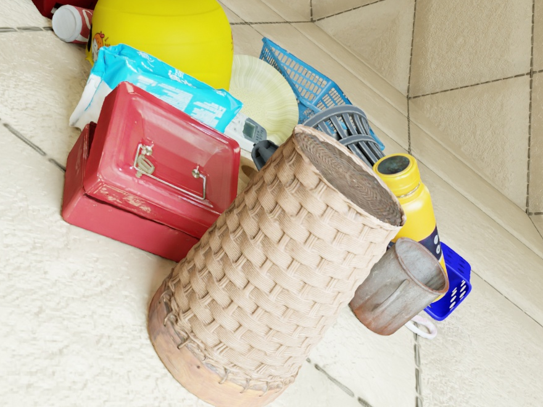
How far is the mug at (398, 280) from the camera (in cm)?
73.8
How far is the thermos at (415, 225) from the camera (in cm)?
80.2
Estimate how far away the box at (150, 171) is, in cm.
58.9
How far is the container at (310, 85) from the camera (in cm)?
135.6
